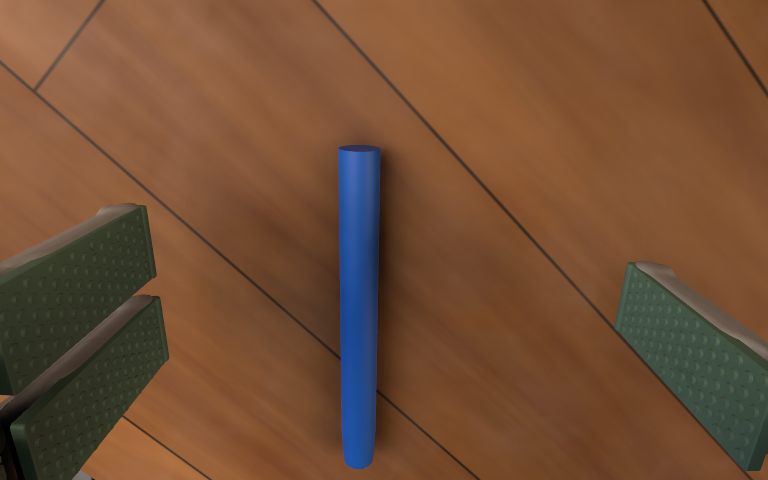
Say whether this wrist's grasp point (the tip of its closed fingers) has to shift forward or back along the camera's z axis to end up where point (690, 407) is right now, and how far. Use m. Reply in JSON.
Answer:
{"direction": "back", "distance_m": 0.039}

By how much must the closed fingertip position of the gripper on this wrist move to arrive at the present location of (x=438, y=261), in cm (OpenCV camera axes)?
(2.1, -0.9, 3.4)

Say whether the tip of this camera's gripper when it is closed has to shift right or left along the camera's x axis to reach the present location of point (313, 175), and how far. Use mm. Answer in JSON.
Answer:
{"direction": "left", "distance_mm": 30}

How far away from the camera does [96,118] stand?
19.0 centimetres

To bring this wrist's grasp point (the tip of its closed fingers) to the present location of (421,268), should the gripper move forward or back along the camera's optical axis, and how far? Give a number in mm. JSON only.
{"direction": "forward", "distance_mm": 35}

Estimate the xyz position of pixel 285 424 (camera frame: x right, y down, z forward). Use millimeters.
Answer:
(-48, 90, 238)

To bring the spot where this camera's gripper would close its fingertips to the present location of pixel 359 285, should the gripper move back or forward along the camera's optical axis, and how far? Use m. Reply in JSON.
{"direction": "forward", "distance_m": 0.020}

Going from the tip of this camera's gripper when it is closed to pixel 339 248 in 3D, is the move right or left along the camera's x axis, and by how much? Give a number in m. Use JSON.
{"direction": "left", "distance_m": 0.021}

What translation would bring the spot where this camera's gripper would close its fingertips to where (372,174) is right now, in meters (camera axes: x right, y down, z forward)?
(-0.006, -0.042, 0.007)

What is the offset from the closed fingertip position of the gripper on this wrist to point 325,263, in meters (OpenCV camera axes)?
(-0.027, -0.008, 0.035)

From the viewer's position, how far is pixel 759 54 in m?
0.180

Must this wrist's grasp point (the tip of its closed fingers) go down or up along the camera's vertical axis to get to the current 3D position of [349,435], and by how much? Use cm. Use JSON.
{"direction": "down", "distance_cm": 7.1}

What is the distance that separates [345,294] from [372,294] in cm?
1.1

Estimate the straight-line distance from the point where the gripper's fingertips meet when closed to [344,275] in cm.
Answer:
2.8

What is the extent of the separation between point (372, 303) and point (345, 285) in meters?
0.014

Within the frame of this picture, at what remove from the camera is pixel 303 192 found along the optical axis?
0.653 feet

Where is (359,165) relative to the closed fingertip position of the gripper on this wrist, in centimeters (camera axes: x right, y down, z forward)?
(-1.1, -4.5, 0.4)

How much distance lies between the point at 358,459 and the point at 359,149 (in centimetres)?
14.2

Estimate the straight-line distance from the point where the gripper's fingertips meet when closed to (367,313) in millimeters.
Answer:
30

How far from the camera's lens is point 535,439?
24.0cm
